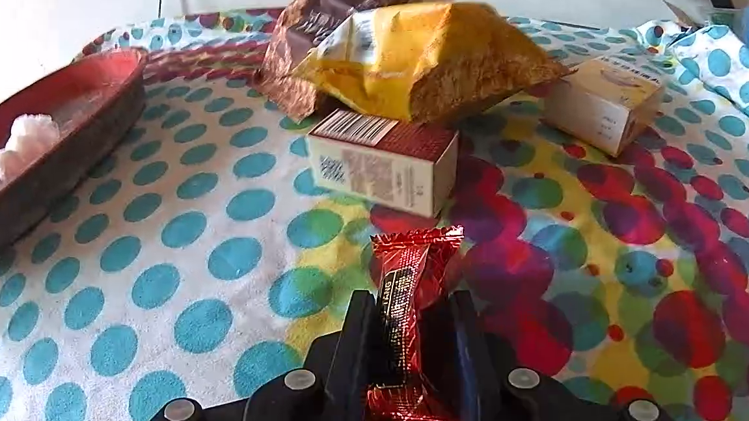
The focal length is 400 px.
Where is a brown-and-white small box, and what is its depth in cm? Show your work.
Location: (381, 163)
Opposite edges: (373, 201), (388, 119)
Apparent size = √((388 − 373)² + (201 − 119)²) = 83 px
Real size ≈ 3.7 cm
Distance from the camera = focal length × real size / apparent size = 400 × 3.7 / 83 = 17.8 cm
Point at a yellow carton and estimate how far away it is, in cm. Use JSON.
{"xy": [604, 98], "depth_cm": 19.1}
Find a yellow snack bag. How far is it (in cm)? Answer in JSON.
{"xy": [431, 59], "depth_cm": 14.9}
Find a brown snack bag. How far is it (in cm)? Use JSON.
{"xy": [321, 19], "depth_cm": 24.8}
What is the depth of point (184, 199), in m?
0.187
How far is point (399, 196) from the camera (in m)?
0.170
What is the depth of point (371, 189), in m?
0.174
